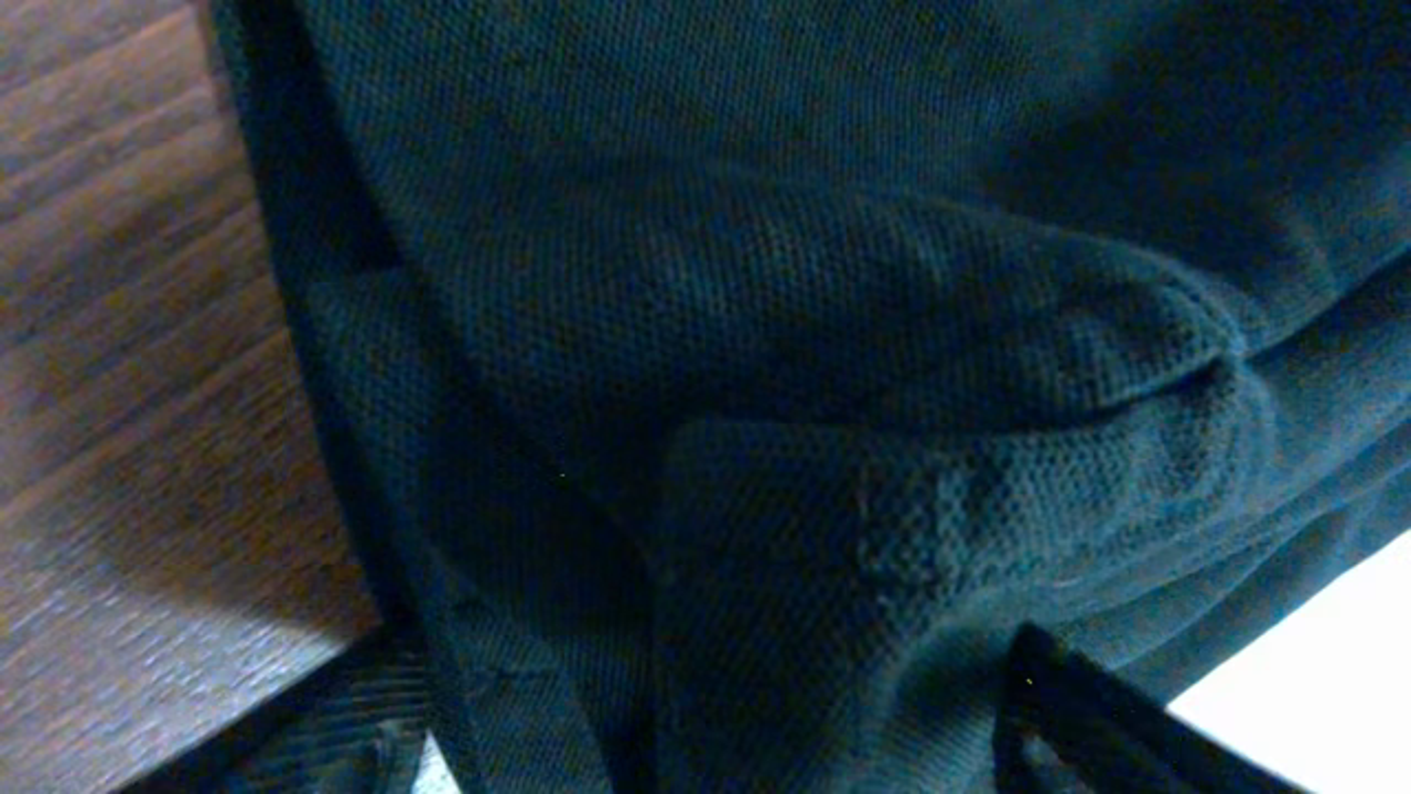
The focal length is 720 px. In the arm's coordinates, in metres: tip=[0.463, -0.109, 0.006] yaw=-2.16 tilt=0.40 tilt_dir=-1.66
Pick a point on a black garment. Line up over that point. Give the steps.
Black garment: pixel (849, 318)
Where the gripper would land: (700, 651)
Gap right in the picture ≈ 0.013 m
Gap up in the picture ≈ 0.045 m
Picture right, in the arm's axes = (cos(yaw), sin(yaw)) = (cos(-2.16), sin(-2.16)) = (-0.556, -0.831)
Picture up, in the arm's axes = (-sin(yaw), cos(yaw)) = (0.831, -0.556)
Move = gap right × picture right + gap up × picture up = 0.013 × (-0.556, -0.831) + 0.045 × (0.831, -0.556) = (0.030, -0.036) m
Target = tip + move = (0.463, -0.109) + (0.030, -0.036) = (0.493, -0.145) m
Distance to move = √(0.030² + (-0.036)²) = 0.047 m
Lined up already (within 0.02 m)? 0.047 ≥ 0.02, so no
